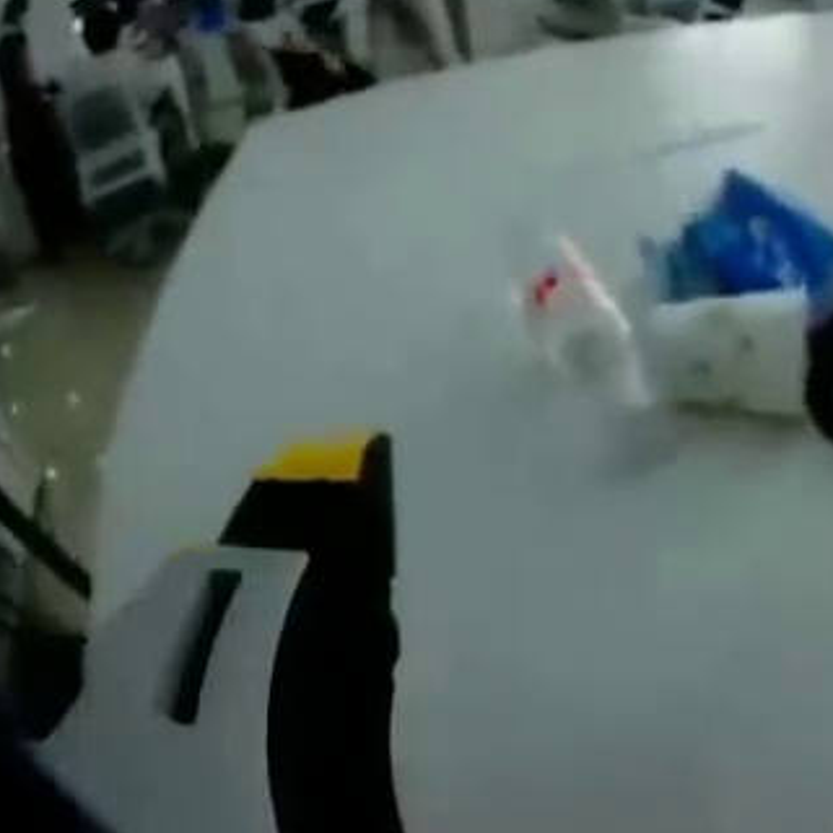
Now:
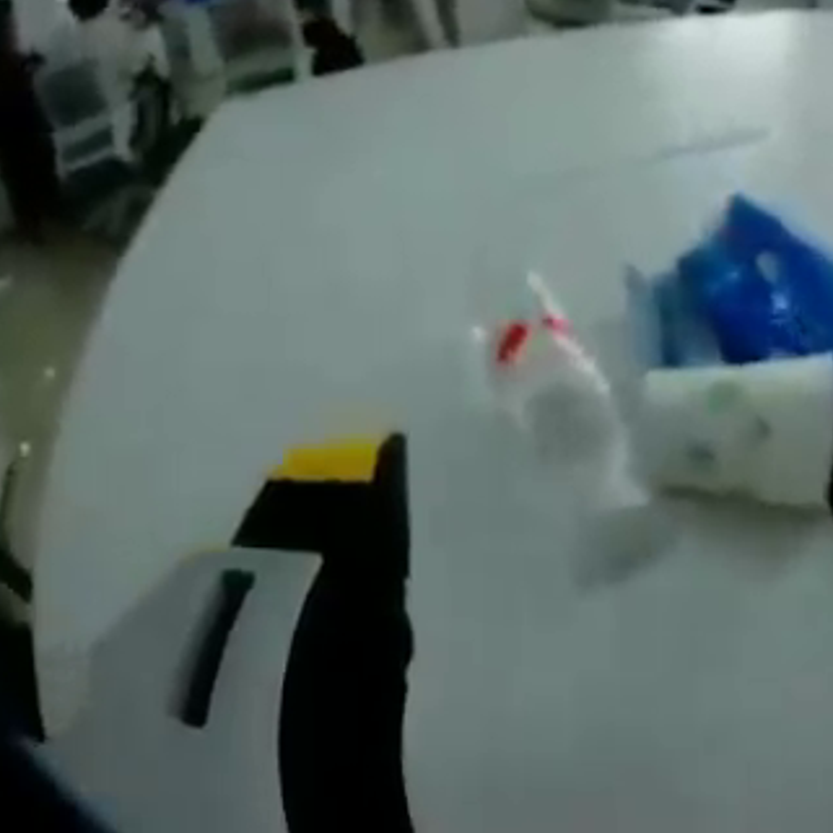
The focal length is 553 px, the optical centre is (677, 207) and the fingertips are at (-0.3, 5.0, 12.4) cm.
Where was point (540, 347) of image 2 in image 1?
[569, 289]
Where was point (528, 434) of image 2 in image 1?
[559, 368]
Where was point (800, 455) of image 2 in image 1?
[778, 364]
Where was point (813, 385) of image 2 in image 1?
[787, 308]
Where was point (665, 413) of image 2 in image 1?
[670, 336]
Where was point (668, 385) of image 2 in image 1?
[672, 314]
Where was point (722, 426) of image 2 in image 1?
[715, 343]
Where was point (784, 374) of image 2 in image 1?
[765, 302]
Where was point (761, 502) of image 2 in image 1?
[750, 410]
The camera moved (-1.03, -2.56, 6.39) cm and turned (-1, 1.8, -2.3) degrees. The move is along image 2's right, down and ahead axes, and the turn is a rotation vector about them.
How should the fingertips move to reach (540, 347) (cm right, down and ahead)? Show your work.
Match in image 1: (569, 289)
Lens distortion: too large to triangulate
Depth ≈ 24.7 cm
Right of the camera ≈ -6.4 cm
Down from the camera ≈ 6.6 cm
Offset = (right, down, depth) - fingertips = (-6.4, 6.6, 24.7) - (-0.3, 5.0, 12.4) = (-6.1, 1.6, 12.3) cm
Between the fingers? no
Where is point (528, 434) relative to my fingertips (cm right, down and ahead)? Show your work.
Match in image 1: (559, 368)
Lens distortion: too large to triangulate
Depth ≈ 25.5 cm
Right of the camera ≈ -7.6 cm
Down from the camera ≈ 11.5 cm
Offset = (right, down, depth) - fingertips = (-7.6, 11.5, 25.5) - (-0.3, 5.0, 12.4) = (-7.3, 6.5, 13.1) cm
Between the fingers? no
